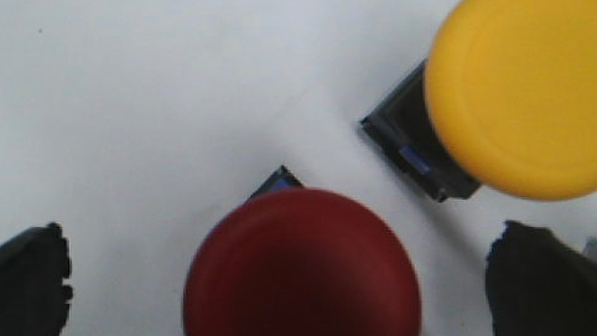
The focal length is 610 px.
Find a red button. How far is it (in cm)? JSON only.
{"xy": [301, 313], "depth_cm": 9.6}
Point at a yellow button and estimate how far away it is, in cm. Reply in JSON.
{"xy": [544, 73], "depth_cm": 9.8}
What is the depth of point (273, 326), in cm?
9.6
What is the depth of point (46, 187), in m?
0.172
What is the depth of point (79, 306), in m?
0.169
